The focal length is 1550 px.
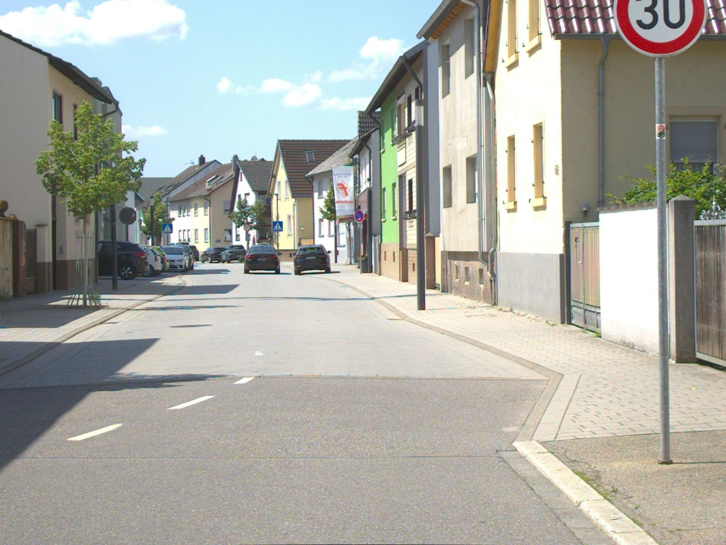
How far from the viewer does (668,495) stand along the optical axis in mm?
9165

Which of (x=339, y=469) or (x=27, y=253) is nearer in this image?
(x=339, y=469)

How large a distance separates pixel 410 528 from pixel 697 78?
19262mm

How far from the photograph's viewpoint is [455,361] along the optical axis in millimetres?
18341

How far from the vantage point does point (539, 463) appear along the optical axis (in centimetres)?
1081

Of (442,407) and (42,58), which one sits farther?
(42,58)

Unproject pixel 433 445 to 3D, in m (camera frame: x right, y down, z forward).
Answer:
(0.52, 1.28, 11.65)

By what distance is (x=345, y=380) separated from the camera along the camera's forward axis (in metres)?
15.8

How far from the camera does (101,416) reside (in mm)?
13301

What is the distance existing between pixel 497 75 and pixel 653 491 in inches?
993

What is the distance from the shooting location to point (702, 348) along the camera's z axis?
1758cm

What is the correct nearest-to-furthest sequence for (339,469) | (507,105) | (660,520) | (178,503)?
(660,520), (178,503), (339,469), (507,105)

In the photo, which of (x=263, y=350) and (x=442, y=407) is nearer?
(x=442, y=407)

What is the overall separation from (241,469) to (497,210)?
78.4 feet

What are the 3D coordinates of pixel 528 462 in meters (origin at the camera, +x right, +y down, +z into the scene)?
(1.16, 1.32, 10.90)

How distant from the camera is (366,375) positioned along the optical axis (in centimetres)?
1627

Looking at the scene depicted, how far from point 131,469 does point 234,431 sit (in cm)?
212

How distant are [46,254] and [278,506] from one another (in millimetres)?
39316

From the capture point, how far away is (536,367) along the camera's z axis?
17.9m

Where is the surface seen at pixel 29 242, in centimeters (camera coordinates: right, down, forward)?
(-934, -82, 4349)

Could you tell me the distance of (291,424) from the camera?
1269 centimetres

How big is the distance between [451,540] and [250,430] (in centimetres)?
455

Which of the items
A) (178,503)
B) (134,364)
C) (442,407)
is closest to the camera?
(178,503)
